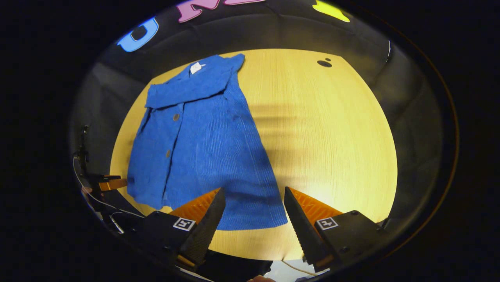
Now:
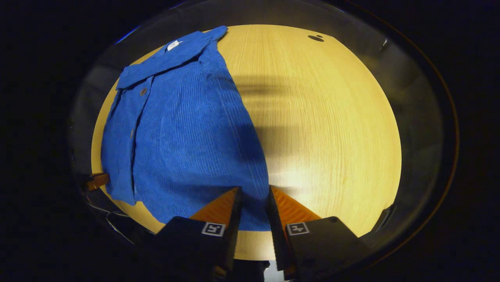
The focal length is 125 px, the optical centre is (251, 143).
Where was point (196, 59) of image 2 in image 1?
[221, 93]
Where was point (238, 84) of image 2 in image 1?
[256, 117]
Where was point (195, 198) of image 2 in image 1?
hidden
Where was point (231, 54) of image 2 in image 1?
[250, 87]
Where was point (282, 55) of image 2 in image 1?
[293, 85]
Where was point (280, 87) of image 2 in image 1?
[291, 119]
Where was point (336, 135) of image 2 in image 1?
[335, 157]
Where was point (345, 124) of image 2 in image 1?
[344, 147]
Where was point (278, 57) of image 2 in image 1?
[290, 88]
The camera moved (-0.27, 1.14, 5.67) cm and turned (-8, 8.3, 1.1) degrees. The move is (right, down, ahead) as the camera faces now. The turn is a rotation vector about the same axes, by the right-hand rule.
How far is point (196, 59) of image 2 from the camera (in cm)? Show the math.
In image 1: (221, 93)
Lens distortion: too large to triangulate
Estimated depth ≈ 18.6 cm
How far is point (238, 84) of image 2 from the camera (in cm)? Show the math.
In image 1: (256, 117)
Lens distortion: too large to triangulate
Estimated depth ≈ 18.1 cm
